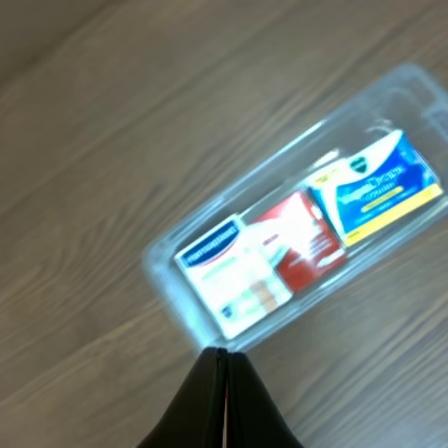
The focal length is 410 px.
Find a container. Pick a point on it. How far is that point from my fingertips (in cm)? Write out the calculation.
Where the fingertips would meet: at (219, 368), depth ≈ 9.5 cm
Container: at (334, 141), depth ≈ 47.2 cm
Ahead = object depth - fingertip depth = 47.2 - 9.5 = 37.7 cm
Right of the fingertips ≈ 13.1 cm
Down from the fingertips ≈ -13.2 cm
Straight-line distance = √(ahead² + right² + down²) = √(37.7² + 13.1² + (-13.2)²) = 42.0 cm
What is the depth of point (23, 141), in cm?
54.1
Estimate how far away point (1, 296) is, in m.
0.52
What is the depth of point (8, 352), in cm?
50.6
